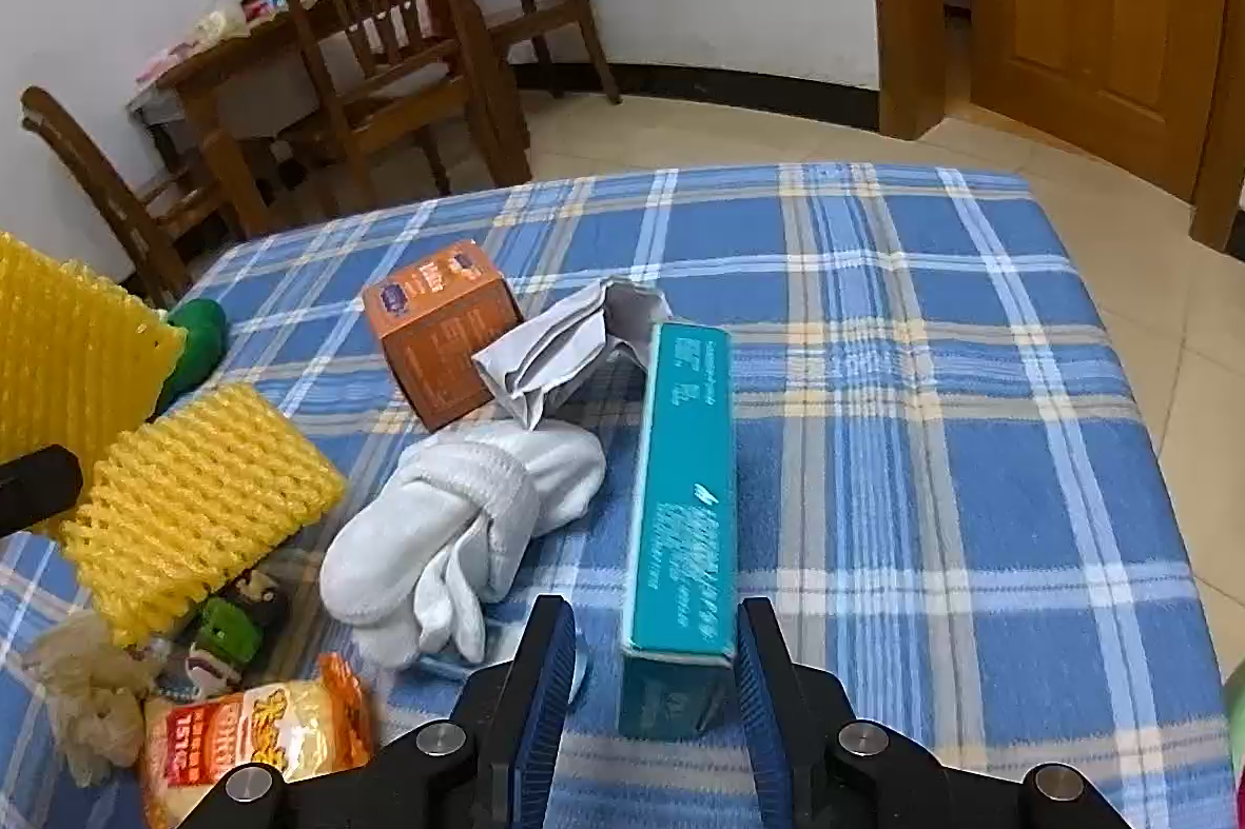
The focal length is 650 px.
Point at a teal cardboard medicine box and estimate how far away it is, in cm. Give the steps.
Pixel: (682, 551)
Opposite edges: (631, 527), (734, 536)
Apparent size = √((734 - 631)² + (536 - 527)²) = 103 px
True size ≈ 2.0 cm
Distance = focal length × true size / apparent size = 650 × 2.0 / 103 = 12.6 cm
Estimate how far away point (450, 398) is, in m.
0.224
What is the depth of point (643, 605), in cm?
11.3
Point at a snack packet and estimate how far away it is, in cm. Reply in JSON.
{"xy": [295, 727], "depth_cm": 13.3}
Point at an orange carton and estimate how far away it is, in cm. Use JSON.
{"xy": [442, 308], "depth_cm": 20.3}
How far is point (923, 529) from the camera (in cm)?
16.6
